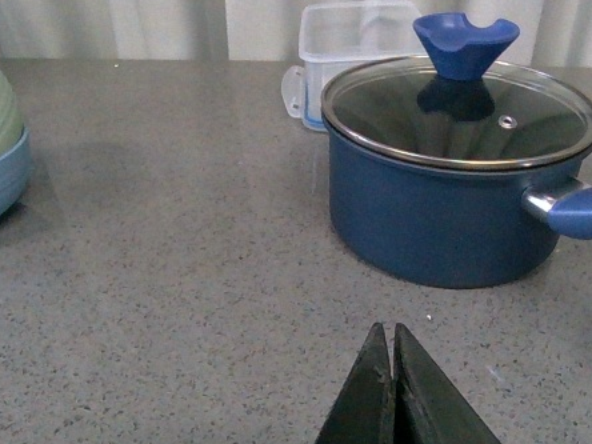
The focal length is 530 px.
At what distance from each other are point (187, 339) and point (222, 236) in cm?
9.6

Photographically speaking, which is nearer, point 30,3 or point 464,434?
point 464,434

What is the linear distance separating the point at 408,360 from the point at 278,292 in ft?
0.77

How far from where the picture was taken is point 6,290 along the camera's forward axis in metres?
0.33

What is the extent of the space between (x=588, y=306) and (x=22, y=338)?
0.32m

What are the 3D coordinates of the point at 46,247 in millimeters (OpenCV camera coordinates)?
(-168, 17, 369)

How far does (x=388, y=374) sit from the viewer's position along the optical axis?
83mm

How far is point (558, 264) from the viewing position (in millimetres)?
328

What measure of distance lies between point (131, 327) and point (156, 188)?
156mm

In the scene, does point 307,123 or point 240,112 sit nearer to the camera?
point 307,123

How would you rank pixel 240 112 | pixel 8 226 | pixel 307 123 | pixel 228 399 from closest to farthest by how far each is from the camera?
pixel 228 399
pixel 8 226
pixel 307 123
pixel 240 112

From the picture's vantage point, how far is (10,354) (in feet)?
0.95

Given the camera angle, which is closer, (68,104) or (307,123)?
(307,123)

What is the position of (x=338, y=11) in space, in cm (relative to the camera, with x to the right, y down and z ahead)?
(5.2, -26.0, 64.8)

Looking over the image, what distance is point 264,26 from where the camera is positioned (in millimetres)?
677

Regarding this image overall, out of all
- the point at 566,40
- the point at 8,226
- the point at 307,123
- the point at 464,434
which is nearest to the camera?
the point at 464,434

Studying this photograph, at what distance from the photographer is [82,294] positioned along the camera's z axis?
0.33 m

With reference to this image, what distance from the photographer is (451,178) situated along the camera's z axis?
263 mm

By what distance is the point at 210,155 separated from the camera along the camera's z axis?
47.8 cm

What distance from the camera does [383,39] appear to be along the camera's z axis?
2.174 feet

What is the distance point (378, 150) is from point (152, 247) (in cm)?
17.2

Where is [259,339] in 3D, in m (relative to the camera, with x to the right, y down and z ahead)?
(-0.019, 0.063, 0.287)

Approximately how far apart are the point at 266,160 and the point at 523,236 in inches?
9.48
